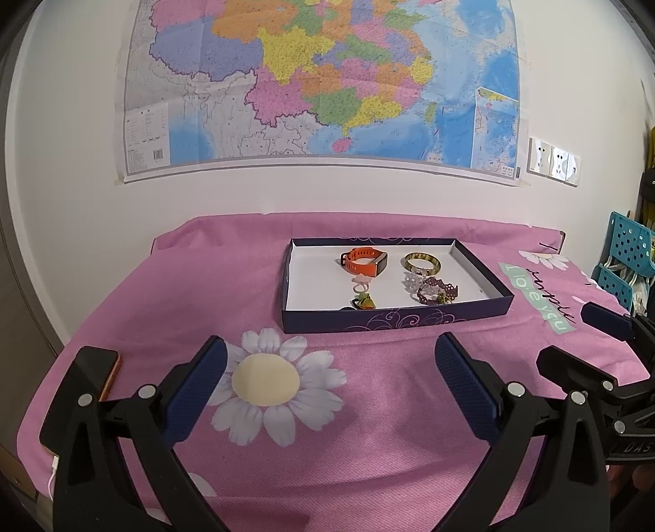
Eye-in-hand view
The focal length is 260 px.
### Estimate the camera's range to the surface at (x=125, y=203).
47.1 cm

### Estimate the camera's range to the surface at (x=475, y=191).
48.6 cm

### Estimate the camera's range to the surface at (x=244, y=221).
48.7 cm

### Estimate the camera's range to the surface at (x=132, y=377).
18.9 cm

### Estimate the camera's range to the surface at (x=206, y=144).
43.0 cm

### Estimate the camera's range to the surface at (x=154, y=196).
47.1 cm

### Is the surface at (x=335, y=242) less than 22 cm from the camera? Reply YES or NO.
NO

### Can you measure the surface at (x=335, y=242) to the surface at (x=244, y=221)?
19.4 cm

